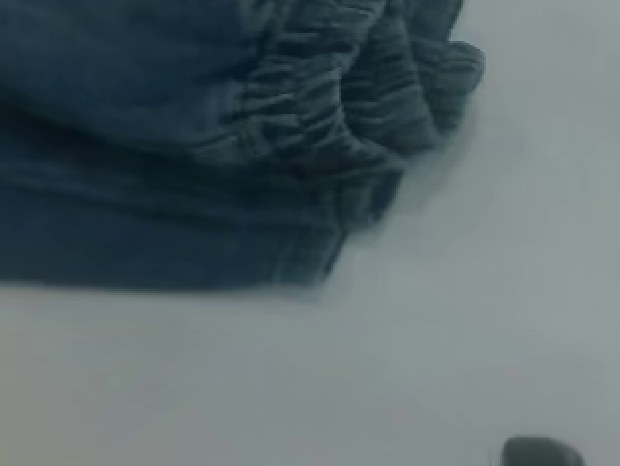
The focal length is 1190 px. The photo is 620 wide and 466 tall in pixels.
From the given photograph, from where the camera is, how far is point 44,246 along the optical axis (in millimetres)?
492

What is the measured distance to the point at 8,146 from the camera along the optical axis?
497 millimetres

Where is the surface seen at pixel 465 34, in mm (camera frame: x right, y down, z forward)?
(80, -103, 612)

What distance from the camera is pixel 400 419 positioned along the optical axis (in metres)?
0.48

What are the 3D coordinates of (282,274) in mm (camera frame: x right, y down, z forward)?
(-11, 17, 499)

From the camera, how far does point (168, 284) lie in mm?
496

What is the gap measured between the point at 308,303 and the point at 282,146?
7.2 cm

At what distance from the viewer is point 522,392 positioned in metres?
0.49

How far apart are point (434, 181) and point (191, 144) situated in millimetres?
129

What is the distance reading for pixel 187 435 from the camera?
46.4 cm

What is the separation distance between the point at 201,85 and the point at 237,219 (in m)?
0.06

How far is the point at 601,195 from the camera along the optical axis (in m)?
0.55

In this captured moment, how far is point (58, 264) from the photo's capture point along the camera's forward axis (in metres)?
0.49

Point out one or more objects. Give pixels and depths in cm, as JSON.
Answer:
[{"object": "waistband", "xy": [347, 81], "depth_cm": 48.5}, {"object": "pants", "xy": [73, 89], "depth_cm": 48.1}]

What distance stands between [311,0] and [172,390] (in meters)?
0.17
